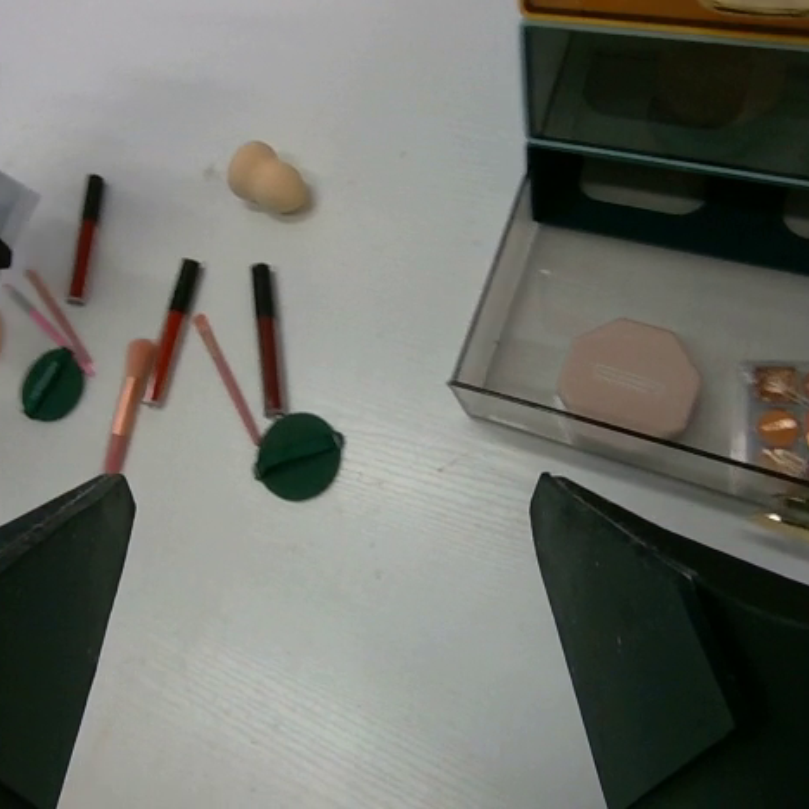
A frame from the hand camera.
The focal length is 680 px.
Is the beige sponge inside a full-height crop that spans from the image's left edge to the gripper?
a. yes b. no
a
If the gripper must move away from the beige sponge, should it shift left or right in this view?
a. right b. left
a
